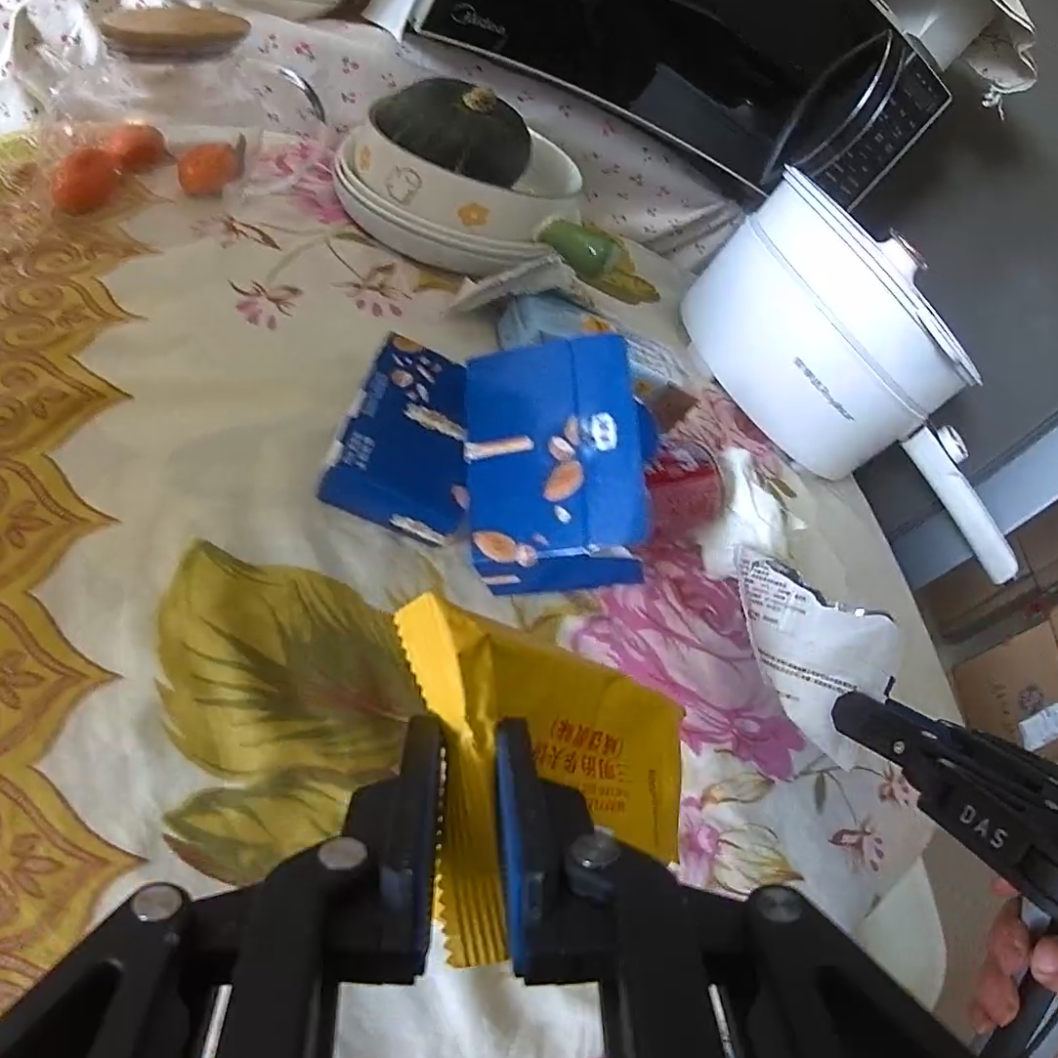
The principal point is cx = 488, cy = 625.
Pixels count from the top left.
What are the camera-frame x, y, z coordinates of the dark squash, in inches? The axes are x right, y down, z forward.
(-0.2, -10.4, 10.6)
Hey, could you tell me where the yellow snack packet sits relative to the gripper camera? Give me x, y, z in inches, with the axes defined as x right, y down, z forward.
(1.4, 1.5, 5.9)
